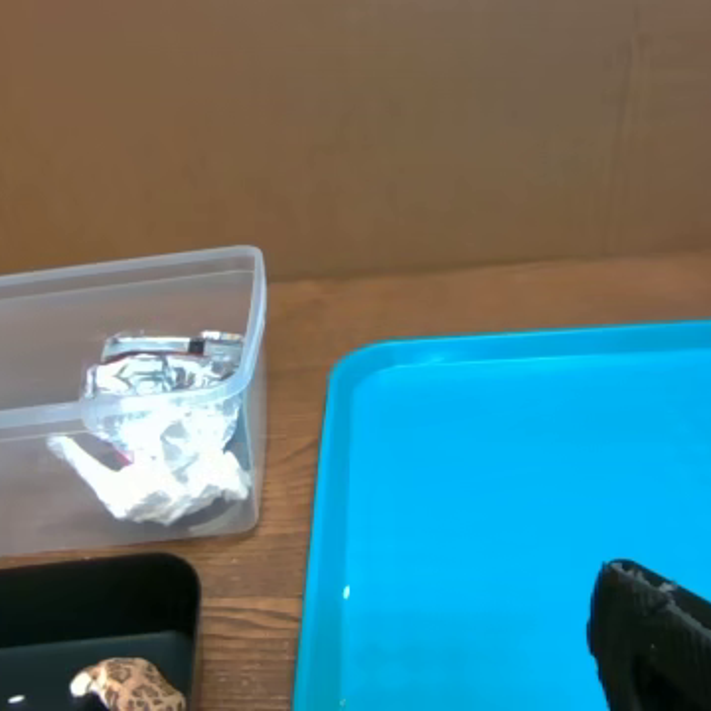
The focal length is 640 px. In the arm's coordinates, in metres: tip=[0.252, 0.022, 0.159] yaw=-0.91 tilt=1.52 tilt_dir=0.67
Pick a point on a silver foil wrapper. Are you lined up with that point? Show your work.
Silver foil wrapper: pixel (178, 474)
Going straight down, the gripper lands: below the image
Error right in the image ≈ -0.067 m
Error up in the image ≈ 0.175 m
Image right, in the arm's axes = (cos(yaw), sin(yaw)) = (cos(-0.91), sin(-0.91)) = (0.614, -0.790)
Image up, in the arm's axes = (-sin(yaw), cos(yaw)) = (0.790, 0.614)
Move = error right × image right + error up × image up = -0.067 × (0.614, -0.790) + 0.175 × (0.790, 0.614) = (0.097, 0.160) m
Goal = tip + move = (0.252, 0.022) + (0.097, 0.160) = (0.349, 0.182) m
Length of the move = √(0.097² + 0.160²) = 0.187 m
Lined up (within 0.02 m)? 0.187 ≥ 0.02, so no
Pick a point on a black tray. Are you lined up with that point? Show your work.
Black tray: pixel (78, 613)
Going straight down, the gripper lands: below the image
Error right in the image ≈ -0.112 m
Error up in the image ≈ 0.125 m
Image right, in the arm's axes = (cos(yaw), sin(yaw)) = (cos(-0.91), sin(-0.91)) = (0.614, -0.790)
Image up, in the arm's axes = (-sin(yaw), cos(yaw)) = (0.790, 0.614)
Move = error right × image right + error up × image up = -0.112 × (0.614, -0.790) + 0.125 × (0.790, 0.614) = (0.030, 0.165) m
Goal = tip + move = (0.252, 0.022) + (0.030, 0.165) = (0.282, 0.187) m
Length of the move = √(0.030² + 0.165²) = 0.168 m
Lined up (within 0.02 m)? 0.168 ≥ 0.02, so no
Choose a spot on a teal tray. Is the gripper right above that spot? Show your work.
Teal tray: pixel (684, 447)
Going straight down, the gripper lands: below the image
Error right in the image ≈ 0.196 m
Error up in the image ≈ 0.212 m
Image right, in the arm's axes = (cos(yaw), sin(yaw)) = (cos(-0.91), sin(-0.91)) = (0.614, -0.790)
Image up, in the arm's axes = (-sin(yaw), cos(yaw)) = (0.790, 0.614)
Move = error right × image right + error up × image up = 0.196 × (0.614, -0.790) + 0.212 × (0.790, 0.614) = (0.288, -0.025) m
Goal = tip + move = (0.252, 0.022) + (0.288, -0.025) = (0.540, -0.003) m
Length of the move = √(0.288² + (-0.025)²) = 0.289 m
Lined up (within 0.02 m)? 0.289 ≥ 0.02, so no
